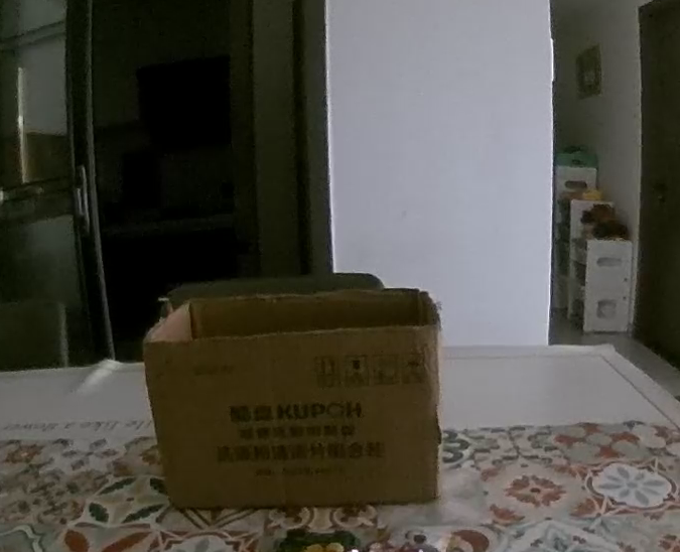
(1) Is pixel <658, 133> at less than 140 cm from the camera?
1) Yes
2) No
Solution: 2
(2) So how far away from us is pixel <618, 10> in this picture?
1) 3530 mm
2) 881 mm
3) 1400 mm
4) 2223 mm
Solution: 1
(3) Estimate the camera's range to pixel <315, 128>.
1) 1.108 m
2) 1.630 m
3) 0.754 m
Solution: 2
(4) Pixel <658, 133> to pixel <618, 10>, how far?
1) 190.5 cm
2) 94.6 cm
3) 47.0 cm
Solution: 2
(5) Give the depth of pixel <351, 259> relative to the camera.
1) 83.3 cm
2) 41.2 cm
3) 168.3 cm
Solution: 3
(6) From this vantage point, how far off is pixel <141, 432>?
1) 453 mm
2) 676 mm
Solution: 2
